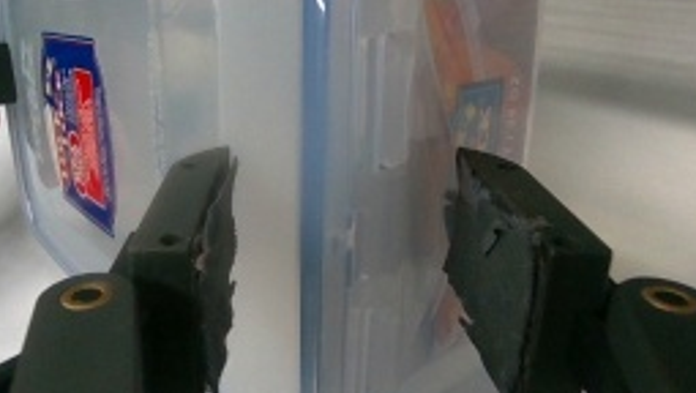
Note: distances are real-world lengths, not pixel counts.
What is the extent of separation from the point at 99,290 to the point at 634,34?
0.686 feet

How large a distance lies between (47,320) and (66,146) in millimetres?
158

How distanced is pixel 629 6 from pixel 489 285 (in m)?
0.177

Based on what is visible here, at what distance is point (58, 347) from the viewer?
0.188 feet

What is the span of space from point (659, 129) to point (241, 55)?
14.3 centimetres

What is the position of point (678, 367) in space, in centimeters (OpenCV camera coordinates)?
(3.2, 1.7, 6.2)

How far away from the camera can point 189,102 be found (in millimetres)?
127

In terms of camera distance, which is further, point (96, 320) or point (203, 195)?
point (203, 195)

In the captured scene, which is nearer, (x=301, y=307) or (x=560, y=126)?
(x=301, y=307)

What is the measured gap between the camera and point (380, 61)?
89 millimetres

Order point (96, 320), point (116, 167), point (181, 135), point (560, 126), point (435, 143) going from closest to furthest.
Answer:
point (96, 320)
point (435, 143)
point (181, 135)
point (116, 167)
point (560, 126)

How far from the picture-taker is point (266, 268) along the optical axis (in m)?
0.102

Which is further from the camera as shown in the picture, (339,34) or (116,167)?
(116,167)

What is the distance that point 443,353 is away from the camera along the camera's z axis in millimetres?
140

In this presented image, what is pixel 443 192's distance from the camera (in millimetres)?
113

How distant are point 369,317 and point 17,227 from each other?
309 mm

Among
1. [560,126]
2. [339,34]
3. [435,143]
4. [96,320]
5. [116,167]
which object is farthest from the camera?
[560,126]

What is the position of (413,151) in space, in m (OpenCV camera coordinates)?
(0.010, -0.007, 0.099)

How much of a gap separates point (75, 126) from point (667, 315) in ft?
0.595

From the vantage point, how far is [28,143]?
22.8cm

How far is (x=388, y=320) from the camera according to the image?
0.107m

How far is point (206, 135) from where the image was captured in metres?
0.123

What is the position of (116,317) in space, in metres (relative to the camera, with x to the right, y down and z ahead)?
(-0.025, 0.013, 0.062)
